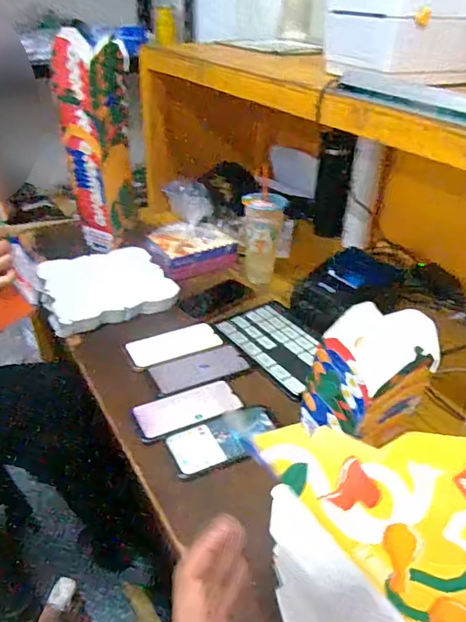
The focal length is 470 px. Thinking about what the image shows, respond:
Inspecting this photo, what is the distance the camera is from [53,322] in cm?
86.0

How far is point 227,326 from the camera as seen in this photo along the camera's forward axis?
35.26 inches

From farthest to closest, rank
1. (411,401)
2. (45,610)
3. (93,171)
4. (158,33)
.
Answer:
1. (158,33)
2. (93,171)
3. (45,610)
4. (411,401)

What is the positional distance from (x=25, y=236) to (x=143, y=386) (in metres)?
0.596

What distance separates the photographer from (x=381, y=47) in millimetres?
712

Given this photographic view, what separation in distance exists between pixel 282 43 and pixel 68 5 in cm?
89.6

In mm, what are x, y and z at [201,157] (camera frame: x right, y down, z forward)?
(-87, -403, 1327)

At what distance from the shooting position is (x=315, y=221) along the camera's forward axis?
124.1 centimetres

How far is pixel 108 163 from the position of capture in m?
1.001

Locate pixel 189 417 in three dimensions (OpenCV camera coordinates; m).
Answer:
(-0.064, 0.161, 0.687)

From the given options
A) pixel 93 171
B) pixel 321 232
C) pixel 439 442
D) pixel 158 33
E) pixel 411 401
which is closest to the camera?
pixel 439 442

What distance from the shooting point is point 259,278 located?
3.278 ft

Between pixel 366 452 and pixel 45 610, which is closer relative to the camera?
pixel 366 452

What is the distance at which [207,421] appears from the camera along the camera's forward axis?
0.682 m

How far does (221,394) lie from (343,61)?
1.776 feet

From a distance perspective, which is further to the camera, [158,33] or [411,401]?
[158,33]

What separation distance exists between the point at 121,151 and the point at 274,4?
677 millimetres

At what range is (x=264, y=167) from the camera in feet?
4.435

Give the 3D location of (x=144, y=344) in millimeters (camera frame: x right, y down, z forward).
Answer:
(-158, 64, 834)

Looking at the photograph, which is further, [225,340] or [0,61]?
[0,61]

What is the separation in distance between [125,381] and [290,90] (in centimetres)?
50.1

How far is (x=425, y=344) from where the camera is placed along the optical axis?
57.7 cm

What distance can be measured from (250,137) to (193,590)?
1.203 metres
